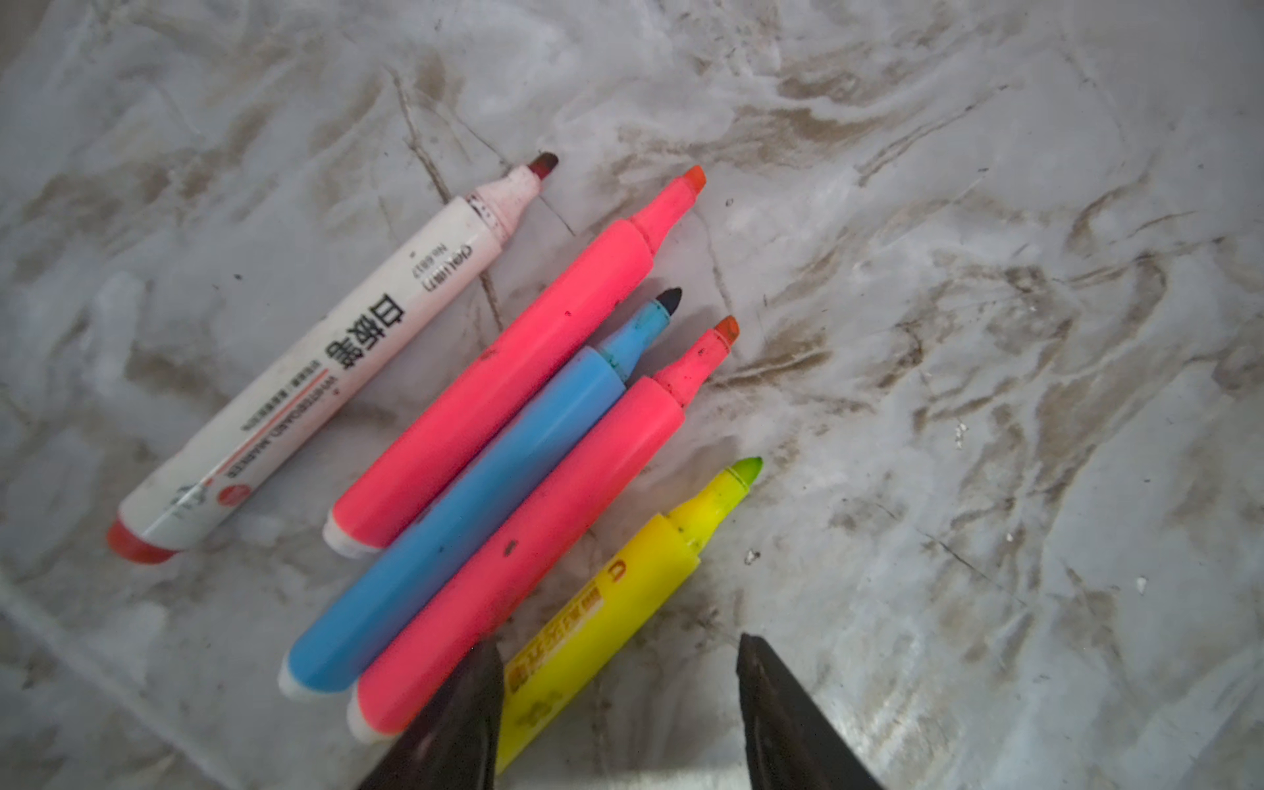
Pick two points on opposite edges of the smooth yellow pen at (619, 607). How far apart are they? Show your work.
True span: about 1.5 cm
Edge pixels: (591, 580), (640, 627)
Apparent span = sqrt((640 - 591)^2 + (627 - 580)^2) = 68 px
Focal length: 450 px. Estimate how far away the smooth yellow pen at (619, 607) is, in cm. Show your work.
Depth = focal length * true span / apparent span = 450 * 1.5 / 68 = 9.9 cm
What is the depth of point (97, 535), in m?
0.11
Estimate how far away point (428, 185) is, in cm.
12.1
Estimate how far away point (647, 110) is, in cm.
12.5
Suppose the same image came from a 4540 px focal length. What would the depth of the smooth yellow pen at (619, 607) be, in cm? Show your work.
Depth = focal length * true span / apparent span = 4540 * 1.5 / 68 = 100.1 cm
